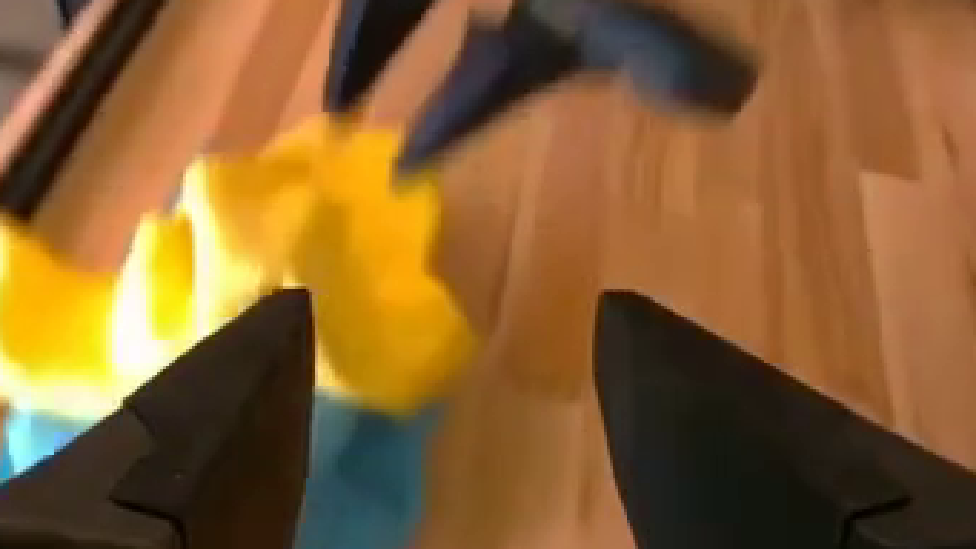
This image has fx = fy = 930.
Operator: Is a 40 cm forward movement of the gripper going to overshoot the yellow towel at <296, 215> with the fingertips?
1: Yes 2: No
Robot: 1: Yes
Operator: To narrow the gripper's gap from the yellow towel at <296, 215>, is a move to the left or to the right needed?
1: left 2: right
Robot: 1: left
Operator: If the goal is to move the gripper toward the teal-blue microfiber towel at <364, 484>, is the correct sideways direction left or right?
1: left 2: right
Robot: 1: left
